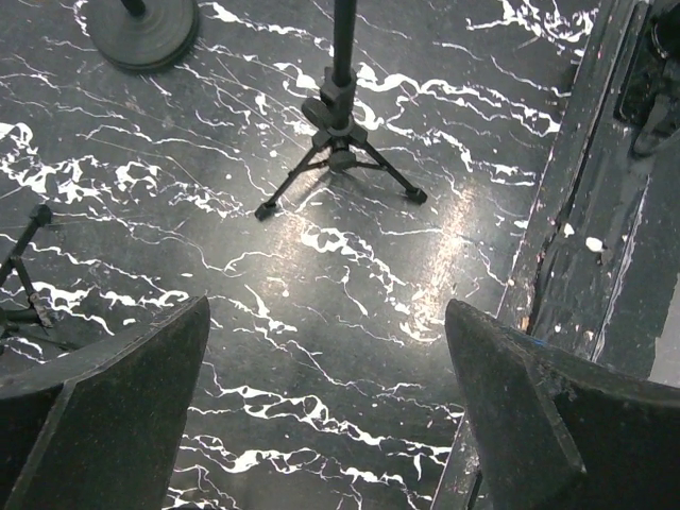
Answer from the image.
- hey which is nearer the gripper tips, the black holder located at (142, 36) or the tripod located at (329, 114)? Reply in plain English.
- The nearer one: the tripod.
